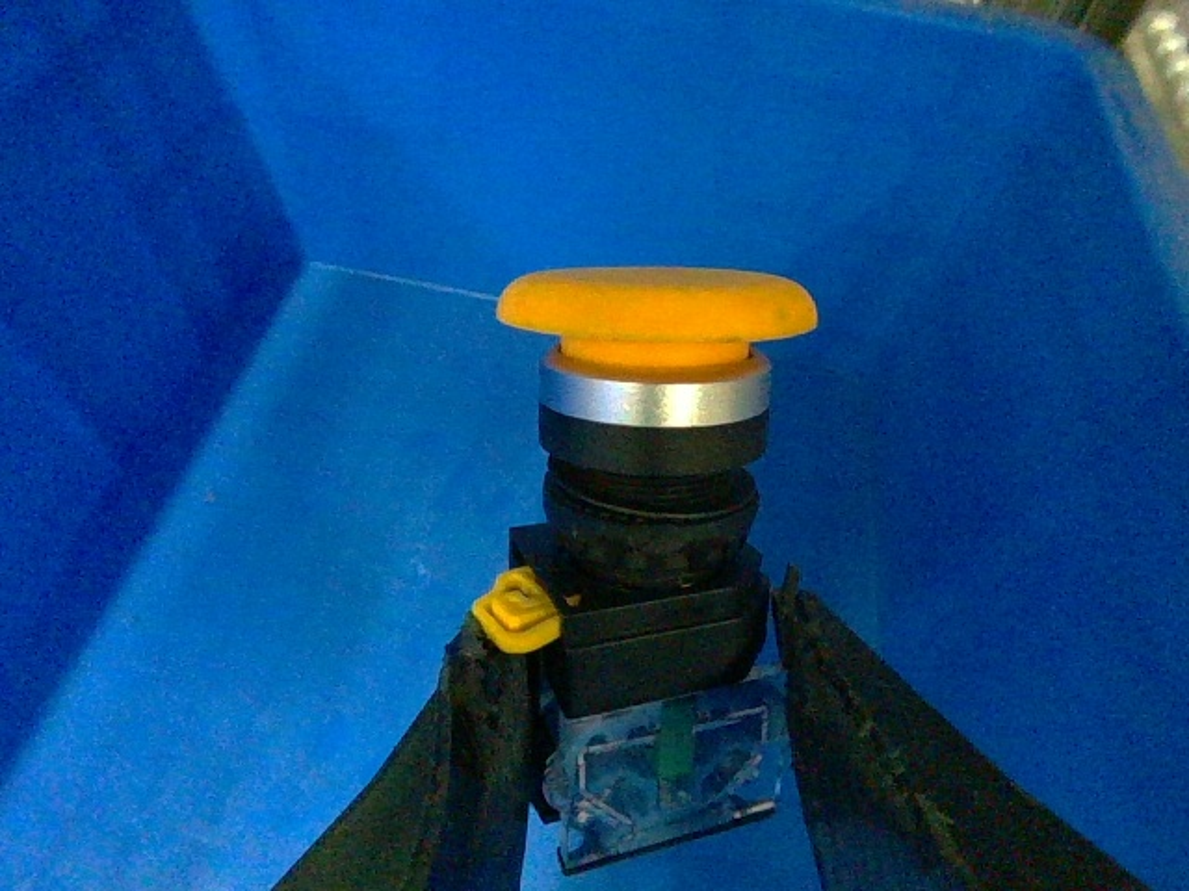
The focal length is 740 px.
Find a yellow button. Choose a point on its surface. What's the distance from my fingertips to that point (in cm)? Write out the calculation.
Where the fingertips would meet: pixel (652, 620), depth ≈ 10.0 cm
Yellow button: pixel (654, 325), depth ≈ 8.0 cm
Ahead = object depth − fingertip depth = 8.0 − 10.0 = -2.0 cm
Right of the fingertips ≈ -0.1 cm
Down from the fingertips ≈ -3.6 cm
Straight-line distance = √(ahead² + right² + down²) = √((-2.0)² + (-0.1)² + (-3.6)²) = 4.1 cm
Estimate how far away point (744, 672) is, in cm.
9.5
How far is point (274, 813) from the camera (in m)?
0.229
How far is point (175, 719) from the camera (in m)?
0.242
